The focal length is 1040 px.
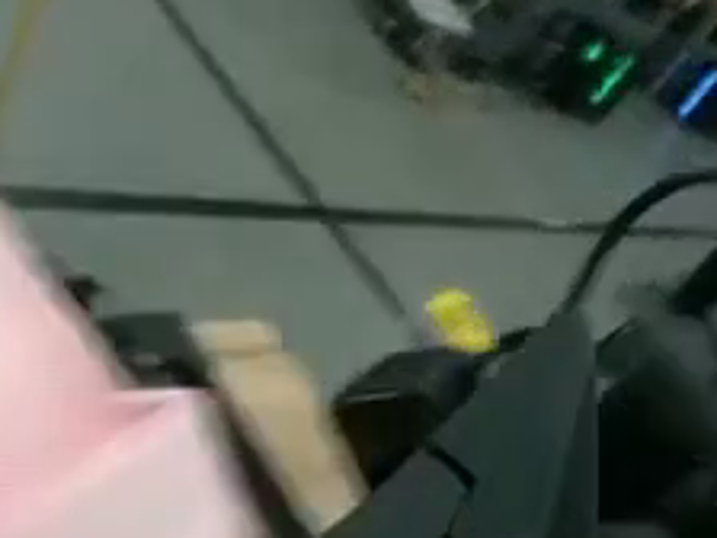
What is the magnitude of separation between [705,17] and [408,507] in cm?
454.3

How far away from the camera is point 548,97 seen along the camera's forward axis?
14.885 feet

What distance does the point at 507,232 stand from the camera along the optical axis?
11.498 feet

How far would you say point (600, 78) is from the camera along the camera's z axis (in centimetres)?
441.1

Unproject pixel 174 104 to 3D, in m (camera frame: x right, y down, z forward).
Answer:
(-0.484, -0.460, 2.989)

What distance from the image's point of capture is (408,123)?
3725mm

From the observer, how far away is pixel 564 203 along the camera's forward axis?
157.00 inches

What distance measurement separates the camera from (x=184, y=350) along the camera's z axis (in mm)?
842

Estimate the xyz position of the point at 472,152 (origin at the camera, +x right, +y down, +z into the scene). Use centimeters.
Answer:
(43.1, -43.4, 383.3)

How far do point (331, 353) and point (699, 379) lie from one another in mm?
2166

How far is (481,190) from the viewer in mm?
3639

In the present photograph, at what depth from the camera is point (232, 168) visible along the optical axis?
2905 millimetres

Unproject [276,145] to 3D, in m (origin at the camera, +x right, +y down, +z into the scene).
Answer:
(-0.219, -0.363, 3.111)

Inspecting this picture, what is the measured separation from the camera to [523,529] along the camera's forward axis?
0.210 feet
